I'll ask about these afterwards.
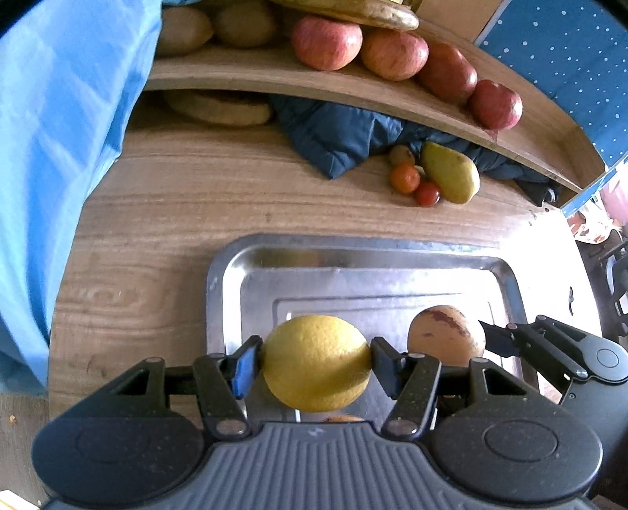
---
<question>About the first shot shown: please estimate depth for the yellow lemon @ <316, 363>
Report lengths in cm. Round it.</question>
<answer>12</answer>
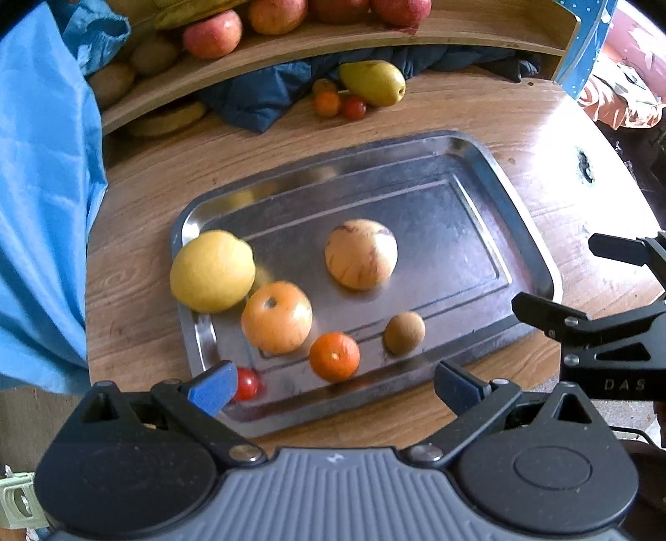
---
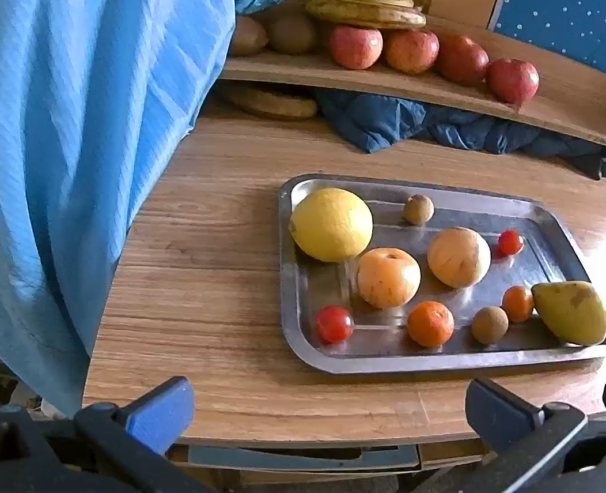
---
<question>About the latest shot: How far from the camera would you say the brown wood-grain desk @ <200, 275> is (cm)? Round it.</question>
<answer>31</answer>
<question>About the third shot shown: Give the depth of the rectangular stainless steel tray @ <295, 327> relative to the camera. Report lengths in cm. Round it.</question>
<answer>27</answer>
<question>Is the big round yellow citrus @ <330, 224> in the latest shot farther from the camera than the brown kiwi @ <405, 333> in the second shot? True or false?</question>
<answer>true</answer>
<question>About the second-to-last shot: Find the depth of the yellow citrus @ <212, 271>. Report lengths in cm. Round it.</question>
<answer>19</answer>
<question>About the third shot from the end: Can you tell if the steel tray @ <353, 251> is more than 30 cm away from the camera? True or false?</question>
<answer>false</answer>
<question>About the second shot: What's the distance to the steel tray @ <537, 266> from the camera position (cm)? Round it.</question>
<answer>23</answer>
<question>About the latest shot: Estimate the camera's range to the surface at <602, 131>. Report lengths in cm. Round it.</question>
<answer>50</answer>
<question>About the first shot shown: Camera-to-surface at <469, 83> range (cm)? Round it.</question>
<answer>23</answer>
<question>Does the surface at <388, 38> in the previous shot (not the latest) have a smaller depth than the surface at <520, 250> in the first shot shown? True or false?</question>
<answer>true</answer>
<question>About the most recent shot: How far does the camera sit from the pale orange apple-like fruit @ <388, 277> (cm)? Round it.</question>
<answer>29</answer>
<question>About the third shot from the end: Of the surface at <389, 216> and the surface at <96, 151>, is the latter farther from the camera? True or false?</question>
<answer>false</answer>
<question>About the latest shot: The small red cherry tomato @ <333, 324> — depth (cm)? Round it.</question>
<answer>28</answer>
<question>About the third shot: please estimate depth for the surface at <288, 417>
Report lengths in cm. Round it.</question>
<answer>24</answer>
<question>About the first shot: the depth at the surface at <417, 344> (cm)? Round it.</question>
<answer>16</answer>
